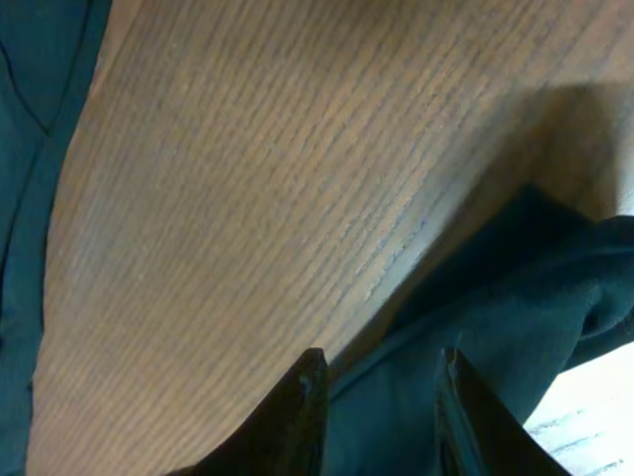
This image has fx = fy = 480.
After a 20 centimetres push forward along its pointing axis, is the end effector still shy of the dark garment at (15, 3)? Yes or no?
no
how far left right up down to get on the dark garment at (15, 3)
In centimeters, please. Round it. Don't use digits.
left by fourteen centimetres, up by seven centimetres
